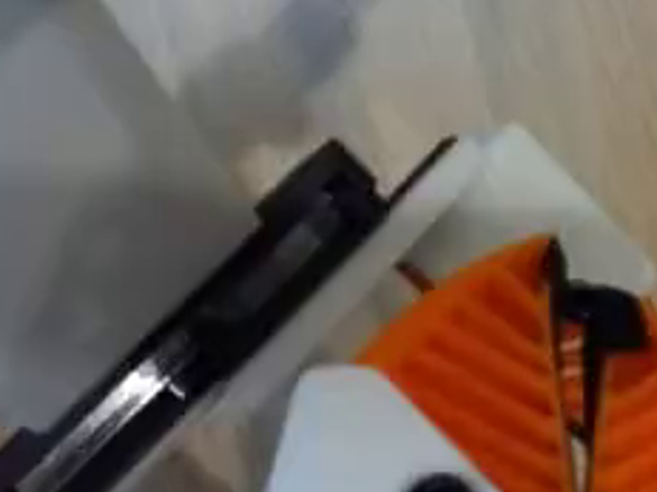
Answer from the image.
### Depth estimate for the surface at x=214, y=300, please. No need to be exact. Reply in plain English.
The picture puts the surface at x=214, y=300 at a depth of 21 cm.

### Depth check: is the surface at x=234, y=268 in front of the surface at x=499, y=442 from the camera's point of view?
Nope

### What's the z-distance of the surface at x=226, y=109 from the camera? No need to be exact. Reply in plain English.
The camera is separated from the surface at x=226, y=109 by 41 cm.

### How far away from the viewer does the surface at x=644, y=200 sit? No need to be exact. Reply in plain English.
From the look of it, the surface at x=644, y=200 is 41 cm from the camera.

